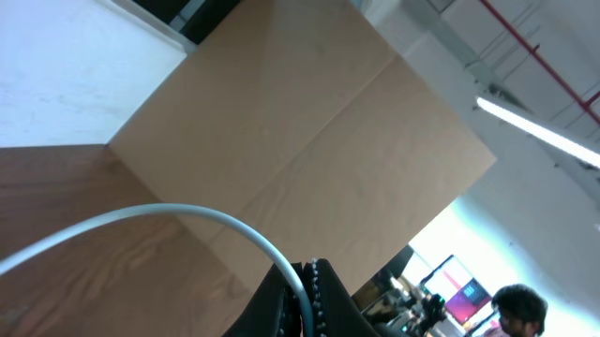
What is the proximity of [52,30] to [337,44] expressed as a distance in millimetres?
622

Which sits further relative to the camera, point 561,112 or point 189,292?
point 561,112

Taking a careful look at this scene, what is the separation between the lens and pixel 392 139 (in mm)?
847

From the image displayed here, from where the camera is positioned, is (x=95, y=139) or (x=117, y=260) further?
(x=95, y=139)

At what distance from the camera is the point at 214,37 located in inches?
33.37

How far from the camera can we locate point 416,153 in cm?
84.8

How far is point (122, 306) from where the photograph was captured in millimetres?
544

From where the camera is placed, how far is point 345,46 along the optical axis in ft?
2.728

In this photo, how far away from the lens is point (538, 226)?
3334 millimetres

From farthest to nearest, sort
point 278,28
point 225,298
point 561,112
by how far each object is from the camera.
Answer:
point 561,112 → point 278,28 → point 225,298

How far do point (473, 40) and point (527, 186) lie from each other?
1.733 metres

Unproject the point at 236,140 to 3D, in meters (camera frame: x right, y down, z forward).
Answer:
(-0.187, -0.080, 0.868)

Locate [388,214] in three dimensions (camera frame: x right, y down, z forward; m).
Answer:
(0.245, 0.130, 0.866)

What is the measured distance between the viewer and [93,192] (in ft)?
2.299

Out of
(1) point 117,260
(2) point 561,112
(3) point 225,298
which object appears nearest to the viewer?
(1) point 117,260

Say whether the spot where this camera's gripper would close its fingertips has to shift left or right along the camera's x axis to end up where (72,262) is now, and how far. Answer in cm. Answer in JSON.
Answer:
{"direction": "left", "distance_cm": 40.6}

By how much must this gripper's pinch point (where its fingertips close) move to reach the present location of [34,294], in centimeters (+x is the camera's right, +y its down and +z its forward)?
(-40.0, 15.4, 35.5)

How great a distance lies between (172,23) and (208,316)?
2.290 ft

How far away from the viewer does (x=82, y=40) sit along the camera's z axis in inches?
22.27

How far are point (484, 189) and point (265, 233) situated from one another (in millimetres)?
3246

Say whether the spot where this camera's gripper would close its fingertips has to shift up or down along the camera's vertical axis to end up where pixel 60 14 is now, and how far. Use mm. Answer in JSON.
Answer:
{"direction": "up", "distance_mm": 289}

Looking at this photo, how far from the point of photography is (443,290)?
2488 mm

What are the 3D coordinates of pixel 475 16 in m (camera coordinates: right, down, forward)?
(1.543, -1.362, 2.682)

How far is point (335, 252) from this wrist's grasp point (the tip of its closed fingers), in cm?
81.8

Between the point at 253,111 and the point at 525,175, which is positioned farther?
the point at 525,175

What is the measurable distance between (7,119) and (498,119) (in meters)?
3.796

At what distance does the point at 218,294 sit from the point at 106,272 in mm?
289
